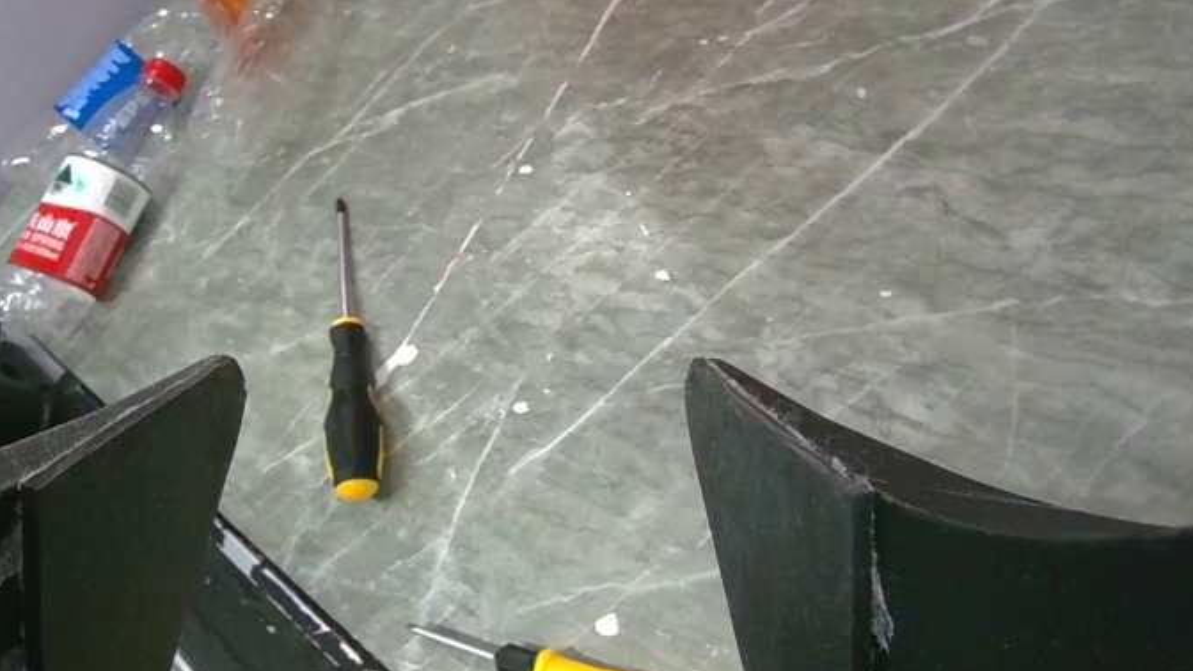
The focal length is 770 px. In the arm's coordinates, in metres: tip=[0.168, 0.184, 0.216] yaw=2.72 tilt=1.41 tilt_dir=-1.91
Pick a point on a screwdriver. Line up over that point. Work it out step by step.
Screwdriver: pixel (350, 426)
Where the gripper would land: (712, 551)
Gap right in the picture ≈ -0.163 m
Gap up in the picture ≈ 0.068 m
Picture right, in the arm's axes = (cos(yaw), sin(yaw)) = (cos(2.72), sin(2.72)) = (-0.912, 0.409)
Picture up, in the arm's axes = (-sin(yaw), cos(yaw)) = (-0.409, -0.912)
Move = gap right × picture right + gap up × picture up = -0.163 × (-0.912, 0.409) + 0.068 × (-0.409, -0.912) = (0.121, -0.129) m
Goal = tip + move = (0.168, 0.184) + (0.121, -0.129) = (0.289, 0.055) m
Length of the move = √(0.121² + (-0.129)²) = 0.177 m
Lined up before moving (within 0.02 m)? 0.177 ≥ 0.02, so no
